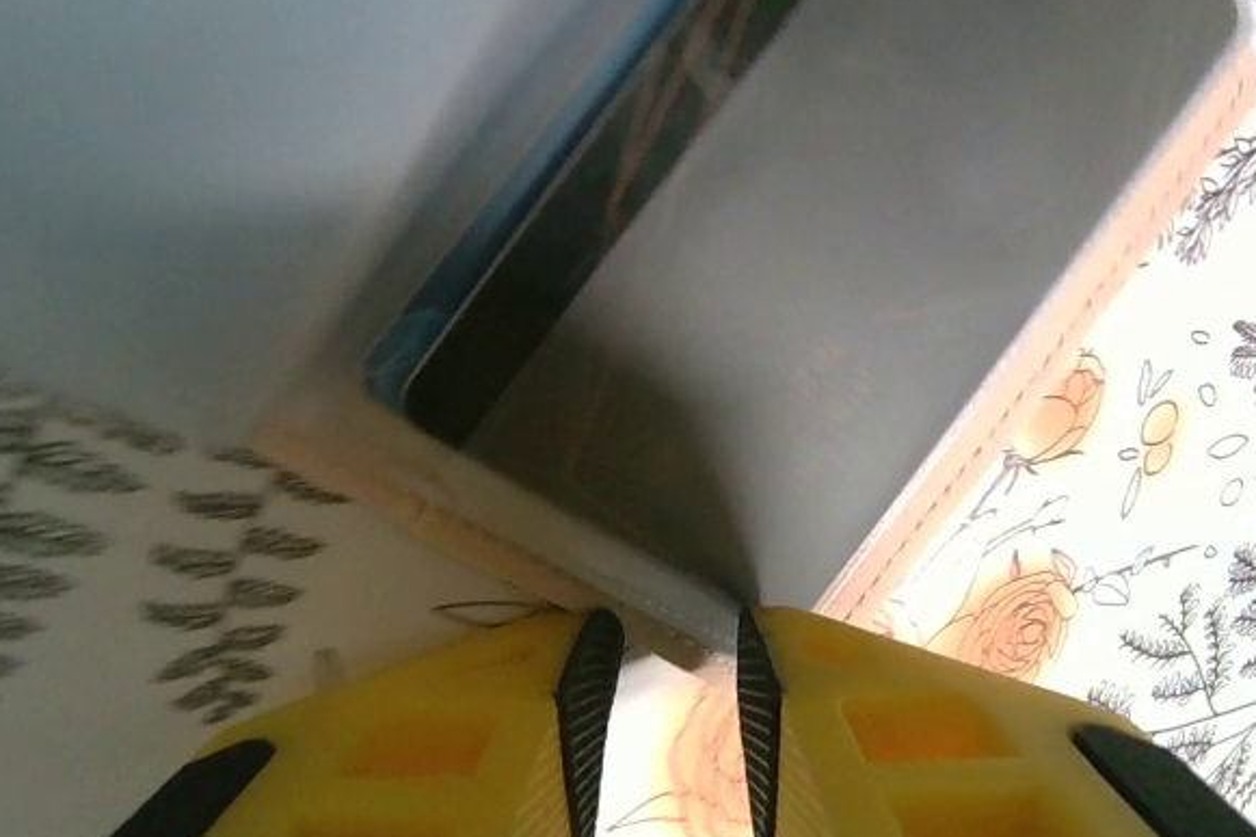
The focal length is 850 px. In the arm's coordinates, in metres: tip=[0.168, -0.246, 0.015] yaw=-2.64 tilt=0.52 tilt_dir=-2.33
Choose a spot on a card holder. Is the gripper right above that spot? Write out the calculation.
Card holder: at (963, 450)
Spot straight below the gripper: (662, 628)
Offset right in the image ≈ 0.046 m
Offset up in the image ≈ 0.013 m
Image right, in the arm's axes = (cos(yaw), sin(yaw)) = (cos(-2.64), sin(-2.64)) = (-0.877, -0.481)
Image up, in the arm's axes = (-sin(yaw), cos(yaw)) = (0.481, -0.877)
Move = offset right · image right + offset up · image up = 0.046 · (-0.877, -0.481) + 0.013 · (0.481, -0.877) = (-0.034, -0.034) m
Goal = tip + move = (0.168, -0.246) + (-0.034, -0.034) = (0.134, -0.280) m
Length of the move = √((-0.034)² + (-0.034)²) = 0.048 m
Lined up (within 0.02 m)? 0.048 ≥ 0.02, so no
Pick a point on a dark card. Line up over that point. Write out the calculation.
Dark card: at (889, 247)
Spot straight below the gripper: (662, 628)
Offset right in the image ≈ 0.030 m
Offset up in the image ≈ 0.042 m
Image right, in the arm's axes = (cos(yaw), sin(yaw)) = (cos(-2.64), sin(-2.64)) = (-0.877, -0.481)
Image up, in the arm's axes = (-sin(yaw), cos(yaw)) = (0.481, -0.877)
Move = offset right · image right + offset up · image up = 0.030 · (-0.877, -0.481) + 0.042 · (0.481, -0.877) = (-0.006, -0.051) m
Goal = tip + move = (0.168, -0.246) + (-0.006, -0.051) = (0.162, -0.297) m
Length of the move = √((-0.006)² + (-0.051)²) = 0.051 m
Lined up to begin with (within 0.02 m)? 0.051 ≥ 0.02, so no
